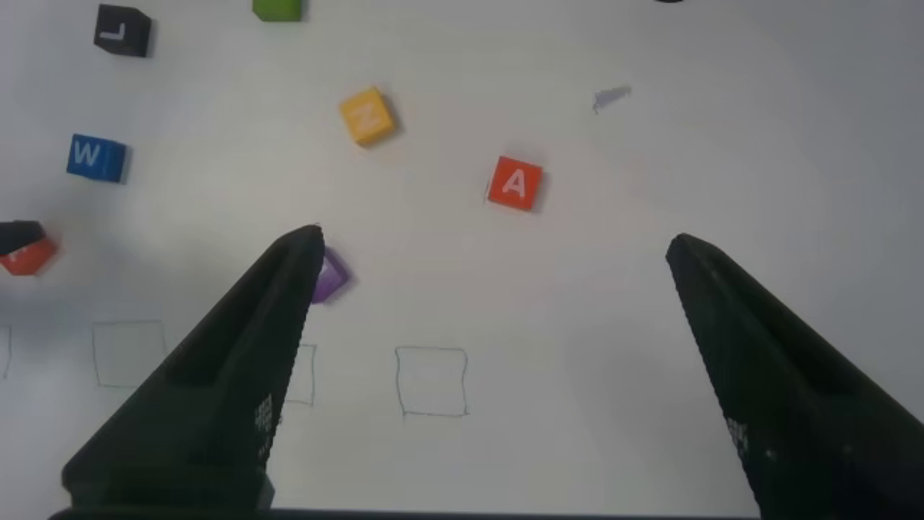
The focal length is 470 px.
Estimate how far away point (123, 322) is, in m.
0.349
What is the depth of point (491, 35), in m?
0.331
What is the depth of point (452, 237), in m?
0.332
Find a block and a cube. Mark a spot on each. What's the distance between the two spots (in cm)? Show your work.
Block: at (123, 23), depth ≈ 33.4 cm
Cube: at (364, 110), depth ≈ 32.0 cm
Gap in the image plane ≈ 18.9 cm
Depth gap = 33.4 - 32.0 = 1.4 cm
Straight-line distance = √(gap in the image plane² + depth gap²) = √(18.9² + 1.4²) = 19.0 cm
